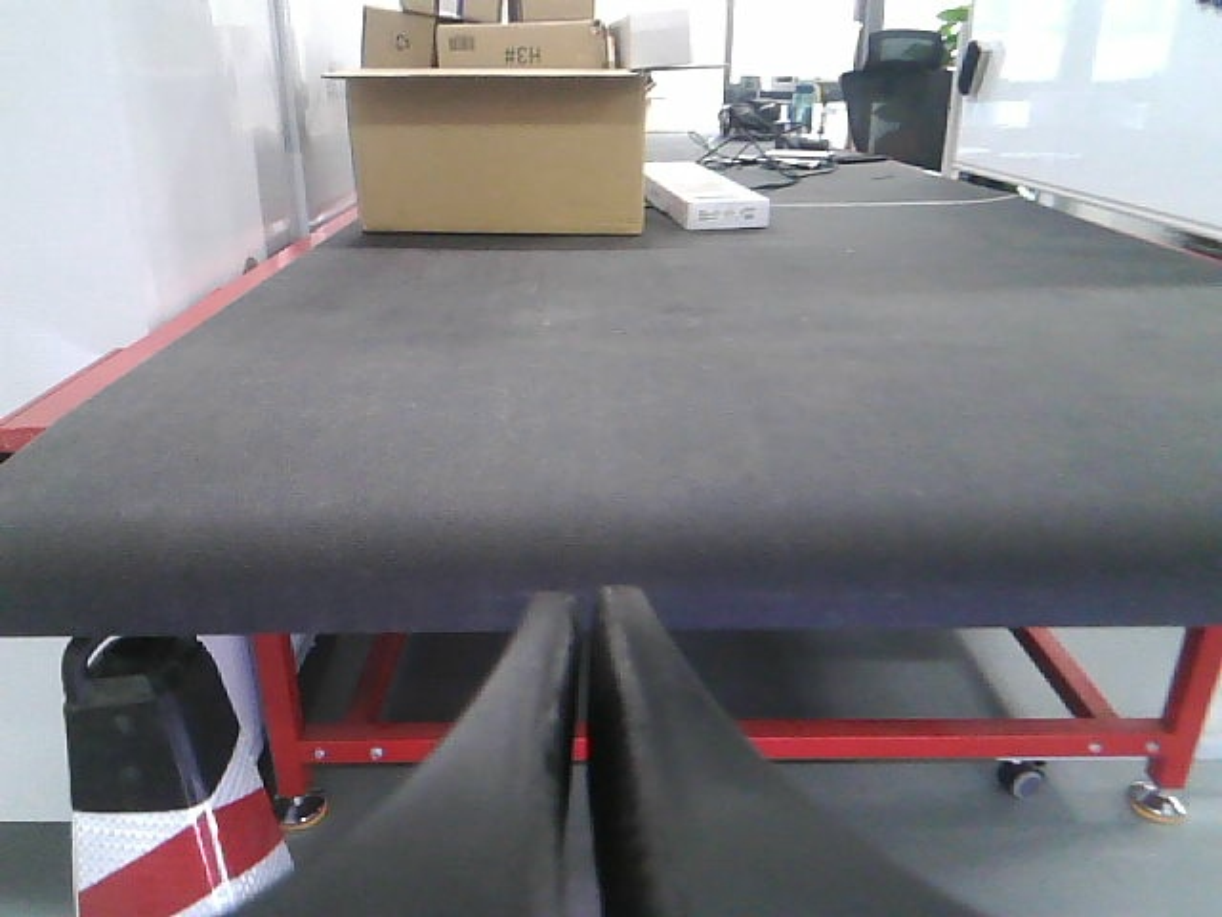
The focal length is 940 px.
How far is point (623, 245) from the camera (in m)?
1.418
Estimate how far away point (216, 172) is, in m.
1.230
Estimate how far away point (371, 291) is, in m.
1.132
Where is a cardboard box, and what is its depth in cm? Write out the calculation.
Pixel: (461, 151)
Endpoints: (351, 149), (641, 152)
Apparent span = √((641 − 351)² + (152 − 149)²) = 290 px
Real span ≈ 44.2 cm
Distance = focal length × real span / apparent span = 940 × 44.2 / 290 = 143.3 cm
